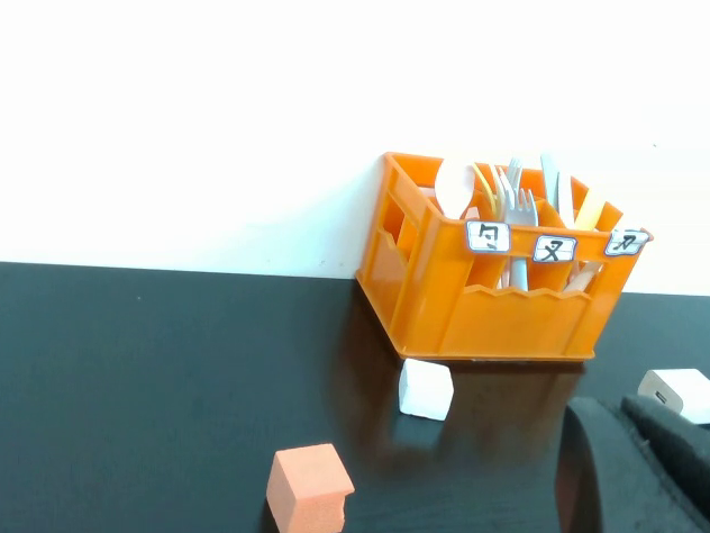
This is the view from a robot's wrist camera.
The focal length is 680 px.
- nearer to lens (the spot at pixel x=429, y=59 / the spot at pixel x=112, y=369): spot at pixel x=112, y=369
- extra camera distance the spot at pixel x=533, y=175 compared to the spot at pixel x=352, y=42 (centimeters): 10.1
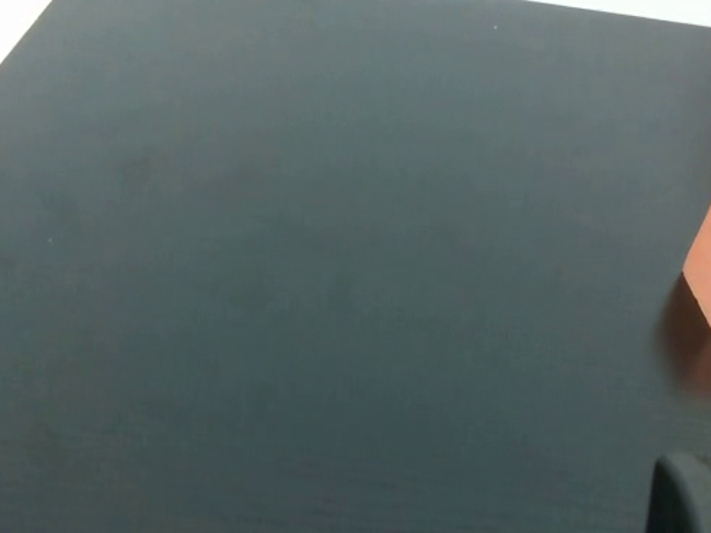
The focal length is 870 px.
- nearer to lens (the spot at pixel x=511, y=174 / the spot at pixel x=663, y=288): spot at pixel x=663, y=288
